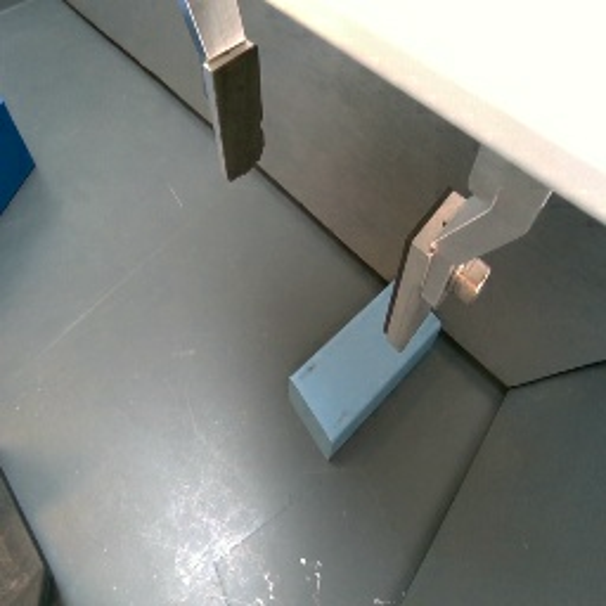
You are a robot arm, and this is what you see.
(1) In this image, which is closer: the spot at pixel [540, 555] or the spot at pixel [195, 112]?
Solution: spot at pixel [540, 555]
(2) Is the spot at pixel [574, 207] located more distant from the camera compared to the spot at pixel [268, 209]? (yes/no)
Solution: no
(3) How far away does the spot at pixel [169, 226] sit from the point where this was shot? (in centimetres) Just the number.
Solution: 31.3
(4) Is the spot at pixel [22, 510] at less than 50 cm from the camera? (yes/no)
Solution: yes
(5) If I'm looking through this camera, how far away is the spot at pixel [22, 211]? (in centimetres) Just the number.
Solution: 31.6
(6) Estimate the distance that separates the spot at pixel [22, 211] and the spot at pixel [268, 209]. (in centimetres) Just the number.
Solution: 21.2
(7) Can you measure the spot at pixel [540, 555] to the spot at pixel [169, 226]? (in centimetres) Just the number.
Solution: 29.8
